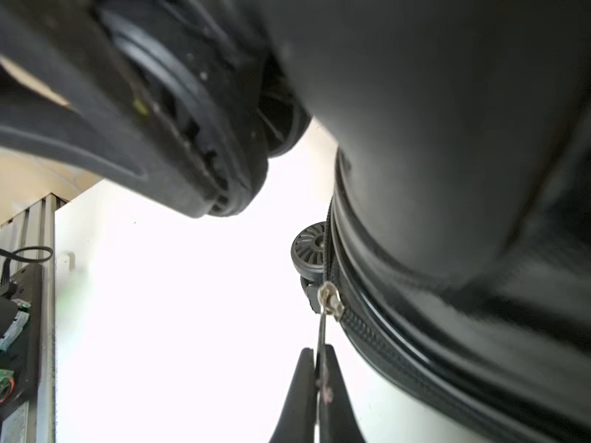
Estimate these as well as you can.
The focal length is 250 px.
Which is further into the scene, the surface at (270, 302) or the surface at (142, 309)? -> The surface at (142, 309).
Which is more close to camera, the surface at (33, 217) or the surface at (184, 298)? -> The surface at (184, 298).
Range to the surface at (21, 354)? -> ~26.5 cm.
Tell me how far into the scene the surface at (30, 340) sits, measured from the camera. -> ~27.4 cm.
Please compute the straight-line distance between the surface at (21, 354) and the surface at (142, 309). -> ~12.3 cm.
For the log: distance between the surface at (30, 340) and the surface at (191, 349)? -> ~19.2 cm.
How far from the camera would you say the surface at (191, 349) is? -> ~22.1 cm.
